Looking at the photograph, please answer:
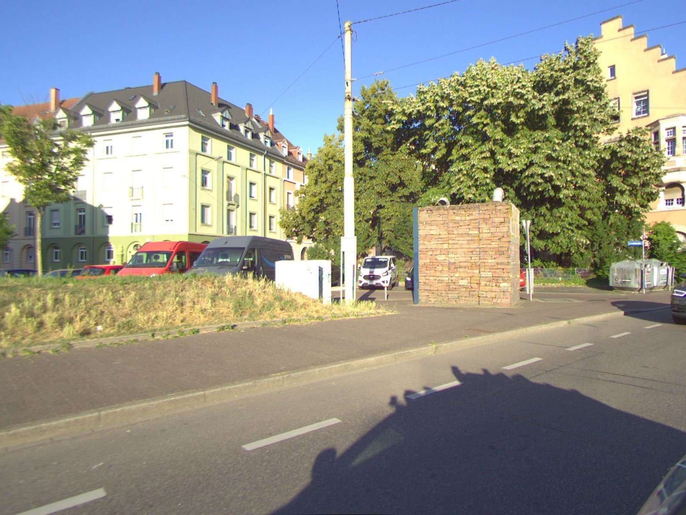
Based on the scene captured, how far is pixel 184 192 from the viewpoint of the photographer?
38821mm

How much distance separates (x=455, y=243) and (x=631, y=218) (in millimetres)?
17642

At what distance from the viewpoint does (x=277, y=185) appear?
5138cm

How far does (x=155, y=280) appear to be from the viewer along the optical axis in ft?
31.2

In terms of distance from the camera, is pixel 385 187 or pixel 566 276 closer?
pixel 566 276

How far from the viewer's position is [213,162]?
137ft

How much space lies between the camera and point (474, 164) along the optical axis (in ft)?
87.6

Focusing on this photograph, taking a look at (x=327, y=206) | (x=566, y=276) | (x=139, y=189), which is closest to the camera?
(x=566, y=276)

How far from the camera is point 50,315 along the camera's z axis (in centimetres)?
722

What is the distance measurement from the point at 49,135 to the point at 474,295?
46.9ft

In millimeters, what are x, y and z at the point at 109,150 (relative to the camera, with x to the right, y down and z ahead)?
(-23715, -10456, 43483)

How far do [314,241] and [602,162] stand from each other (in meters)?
20.6

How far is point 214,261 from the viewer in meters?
14.6

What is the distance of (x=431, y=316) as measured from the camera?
10630 millimetres

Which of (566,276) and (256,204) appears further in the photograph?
(256,204)

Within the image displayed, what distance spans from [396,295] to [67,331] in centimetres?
1472

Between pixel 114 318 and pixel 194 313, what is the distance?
4.79 feet

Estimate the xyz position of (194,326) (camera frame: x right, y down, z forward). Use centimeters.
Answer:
(-279, 124, 804)

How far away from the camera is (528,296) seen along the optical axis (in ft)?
61.0

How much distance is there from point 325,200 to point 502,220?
72.9ft

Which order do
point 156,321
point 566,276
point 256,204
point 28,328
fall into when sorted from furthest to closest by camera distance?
point 256,204
point 566,276
point 156,321
point 28,328

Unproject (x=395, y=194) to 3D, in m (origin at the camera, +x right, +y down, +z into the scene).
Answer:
(3.97, -4.56, 32.02)

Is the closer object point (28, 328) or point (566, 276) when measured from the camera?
point (28, 328)
